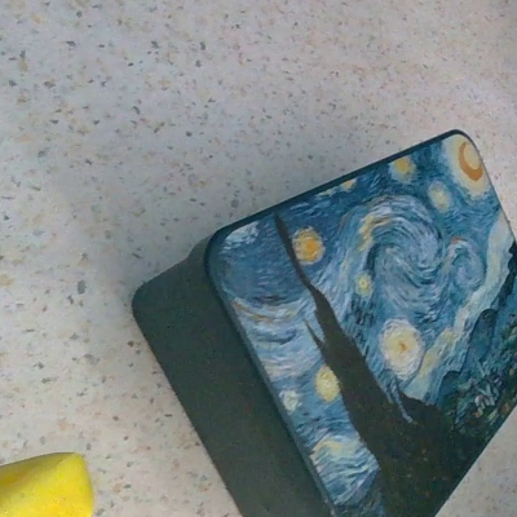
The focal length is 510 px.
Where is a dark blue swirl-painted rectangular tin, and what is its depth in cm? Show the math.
Pixel: (347, 343)
Endpoints: (288, 201), (448, 497)
Span in pixels = √((448 - 288)² + (497 - 201)²) = 336 px
Physical span ≈ 12.7 cm
Depth = focal length × physical span / span in pixels = 510 × 12.7 / 336 = 19.3 cm
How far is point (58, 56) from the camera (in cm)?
21.0
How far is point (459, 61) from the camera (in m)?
0.416
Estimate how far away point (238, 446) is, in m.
0.187
